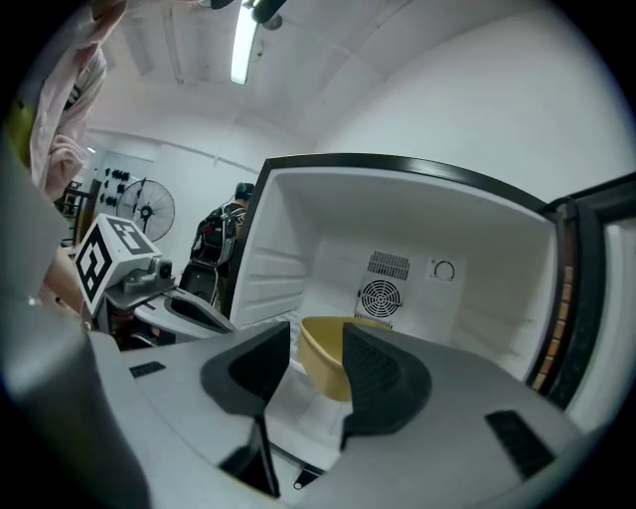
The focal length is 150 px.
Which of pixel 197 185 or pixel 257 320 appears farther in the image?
pixel 197 185

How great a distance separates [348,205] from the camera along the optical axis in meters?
0.229

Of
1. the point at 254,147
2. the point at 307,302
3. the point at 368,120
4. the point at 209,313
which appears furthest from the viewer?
the point at 254,147

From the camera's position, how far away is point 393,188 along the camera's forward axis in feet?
0.489

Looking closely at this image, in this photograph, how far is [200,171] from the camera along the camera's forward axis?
168.2 cm

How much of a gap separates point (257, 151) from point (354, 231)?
8.537 ft

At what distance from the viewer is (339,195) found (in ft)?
0.667

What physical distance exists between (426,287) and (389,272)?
0.088m

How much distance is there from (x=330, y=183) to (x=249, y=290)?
0.184 meters

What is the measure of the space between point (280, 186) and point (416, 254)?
0.984 feet

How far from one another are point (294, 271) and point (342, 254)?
12.2cm

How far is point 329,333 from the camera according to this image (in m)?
0.177

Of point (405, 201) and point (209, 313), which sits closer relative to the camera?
point (209, 313)

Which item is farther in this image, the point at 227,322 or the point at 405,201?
the point at 405,201

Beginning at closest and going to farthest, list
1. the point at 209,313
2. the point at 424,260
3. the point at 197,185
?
the point at 209,313, the point at 424,260, the point at 197,185

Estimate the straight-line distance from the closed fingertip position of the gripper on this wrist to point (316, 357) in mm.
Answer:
52

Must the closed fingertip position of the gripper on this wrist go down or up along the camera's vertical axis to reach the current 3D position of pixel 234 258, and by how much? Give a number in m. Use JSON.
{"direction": "up", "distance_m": 0.043}

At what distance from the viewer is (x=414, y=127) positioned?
0.652 meters

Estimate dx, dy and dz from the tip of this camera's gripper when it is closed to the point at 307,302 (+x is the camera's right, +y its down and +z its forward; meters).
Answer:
(-0.021, 0.073, 0.252)

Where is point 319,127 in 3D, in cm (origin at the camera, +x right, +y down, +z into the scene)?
(0.7, -201.9, 202.8)

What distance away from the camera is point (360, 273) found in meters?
0.331

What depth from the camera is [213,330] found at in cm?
11.5

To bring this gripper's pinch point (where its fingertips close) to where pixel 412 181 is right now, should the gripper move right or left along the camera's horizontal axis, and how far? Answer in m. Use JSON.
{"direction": "right", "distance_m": 0.100}

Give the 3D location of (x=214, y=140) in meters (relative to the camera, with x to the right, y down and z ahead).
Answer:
(-1.606, -1.705, 1.699)

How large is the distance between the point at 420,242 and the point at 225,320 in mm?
362

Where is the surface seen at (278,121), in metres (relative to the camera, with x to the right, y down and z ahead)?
(-0.698, -2.255, 2.068)

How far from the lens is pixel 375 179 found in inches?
5.72
